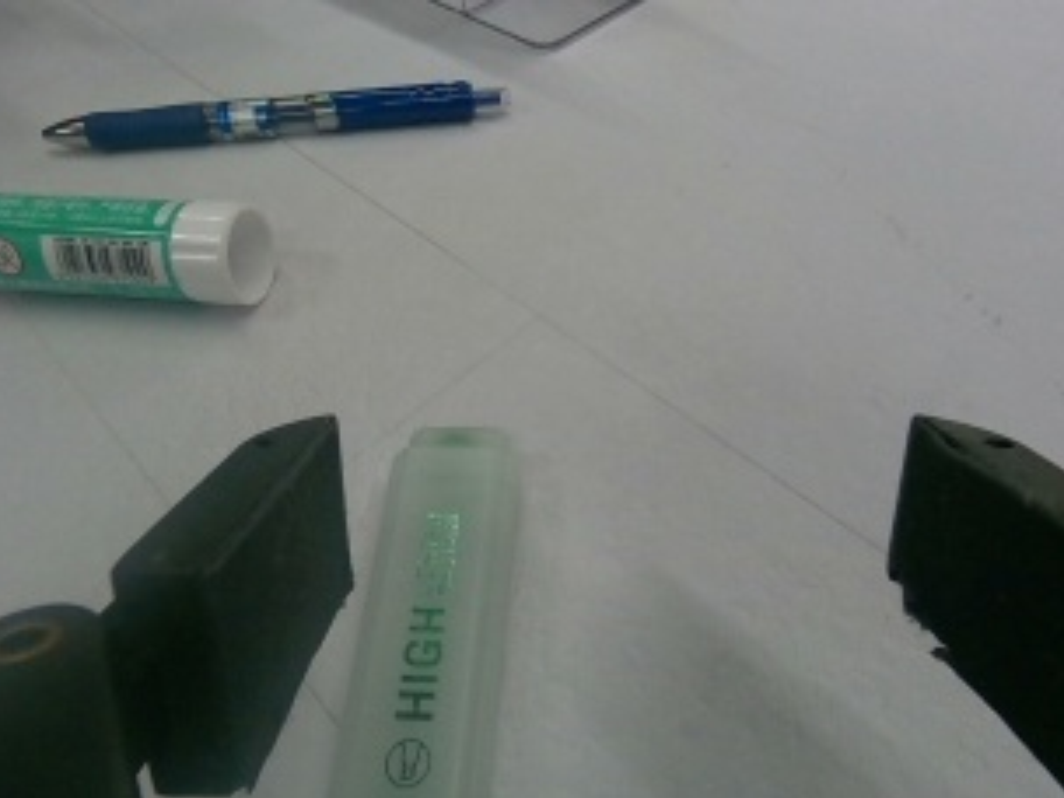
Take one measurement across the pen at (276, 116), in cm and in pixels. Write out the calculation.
Actual span: about 14.9 cm
Endpoints: (47, 137), (504, 96)
Apparent span = sqrt((504 - 47)^2 + (137 - 96)^2) = 459 px
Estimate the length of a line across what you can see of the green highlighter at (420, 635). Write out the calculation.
Actual span: about 2.4 cm
Endpoints: (363, 628), (502, 645)
Apparent span = sqrt((502 - 363)^2 + (645 - 628)^2) = 140 px
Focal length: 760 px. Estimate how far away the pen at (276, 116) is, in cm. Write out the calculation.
Distance from the camera = focal length * actual span / apparent span = 760 * 14.9 / 459 = 24.7 cm
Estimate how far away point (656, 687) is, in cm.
13.2
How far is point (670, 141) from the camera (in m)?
0.226
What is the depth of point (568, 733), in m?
0.128
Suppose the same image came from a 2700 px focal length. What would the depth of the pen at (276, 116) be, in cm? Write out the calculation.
Distance from the camera = focal length * actual span / apparent span = 2700 * 14.9 / 459 = 87.6 cm
